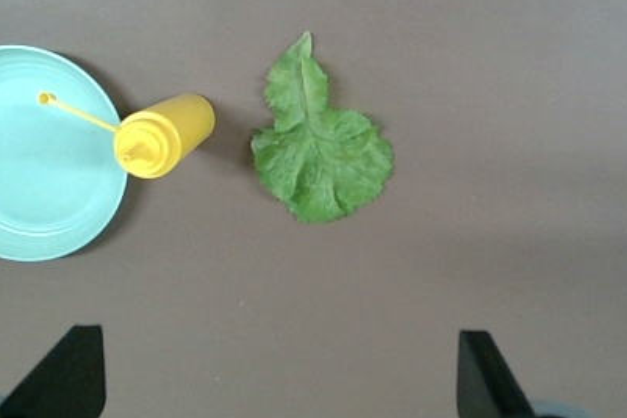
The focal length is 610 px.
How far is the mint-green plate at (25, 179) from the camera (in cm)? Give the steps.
Actual span: about 19.7 cm
Edge pixels: (2, 46), (32, 260)
Span in pixels = sqrt((32 - 2)^2 + (260 - 46)^2) = 216 px
Depth = focal length * actual span / span in pixels = 610 * 19.7 / 216 = 55.6 cm
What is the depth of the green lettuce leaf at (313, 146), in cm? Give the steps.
Actual span: about 14.3 cm
Edge pixels: (267, 82), (358, 208)
Span in pixels = sqrt((358 - 267)^2 + (208 - 82)^2) = 155 px
Depth = focal length * actual span / span in pixels = 610 * 14.3 / 155 = 56.3 cm
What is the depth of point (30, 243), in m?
0.561
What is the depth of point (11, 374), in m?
0.598
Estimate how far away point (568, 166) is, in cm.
55.8
